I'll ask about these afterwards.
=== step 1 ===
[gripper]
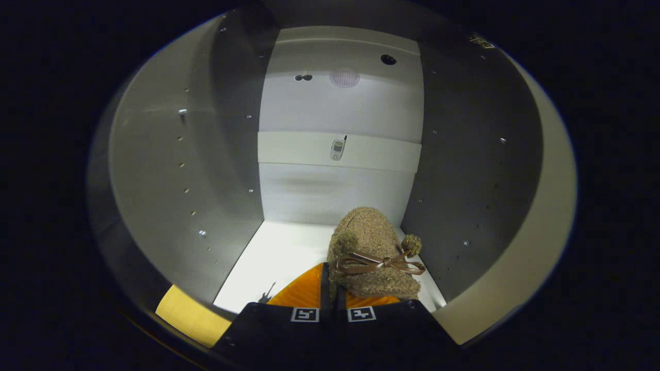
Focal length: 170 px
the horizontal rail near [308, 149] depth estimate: 32 cm
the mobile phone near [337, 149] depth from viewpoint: 32 cm
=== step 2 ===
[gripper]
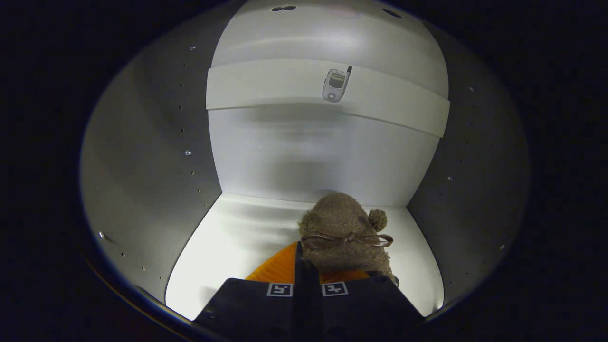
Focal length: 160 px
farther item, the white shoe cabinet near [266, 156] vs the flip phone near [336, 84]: The white shoe cabinet
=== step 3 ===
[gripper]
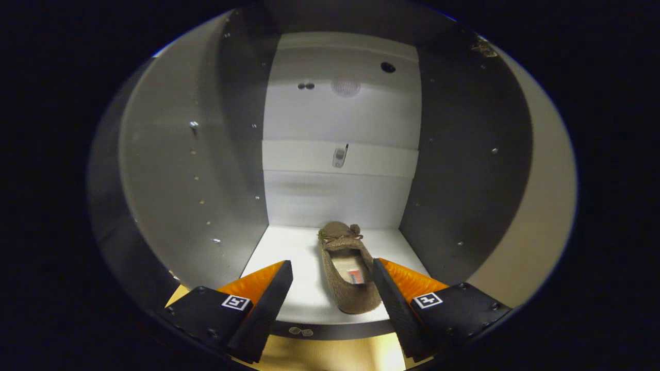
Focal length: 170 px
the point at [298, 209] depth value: 38 cm
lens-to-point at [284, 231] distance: 37 cm
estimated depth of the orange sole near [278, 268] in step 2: 9 cm
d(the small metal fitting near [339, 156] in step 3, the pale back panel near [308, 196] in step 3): 12 cm
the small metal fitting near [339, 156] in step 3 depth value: 34 cm
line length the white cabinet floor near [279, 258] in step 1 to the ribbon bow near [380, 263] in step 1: 22 cm
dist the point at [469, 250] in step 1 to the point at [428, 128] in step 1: 26 cm
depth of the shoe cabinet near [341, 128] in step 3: 32 cm
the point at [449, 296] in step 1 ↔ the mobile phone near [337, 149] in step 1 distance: 36 cm
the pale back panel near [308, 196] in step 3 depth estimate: 37 cm
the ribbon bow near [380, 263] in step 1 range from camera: 11 cm
